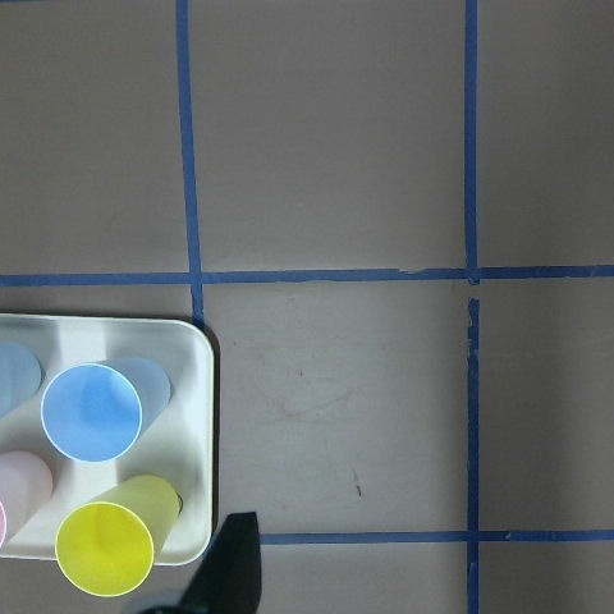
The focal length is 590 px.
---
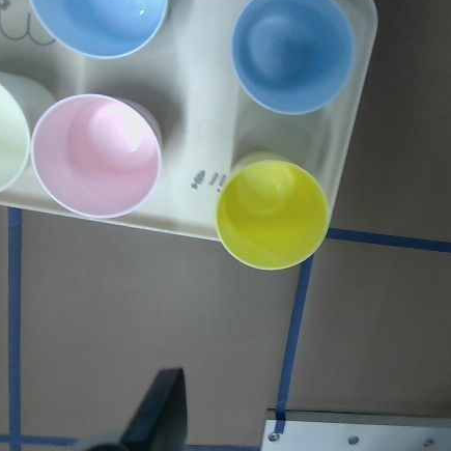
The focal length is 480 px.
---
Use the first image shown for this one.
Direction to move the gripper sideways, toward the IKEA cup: left.
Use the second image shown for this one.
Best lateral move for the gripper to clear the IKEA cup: right.
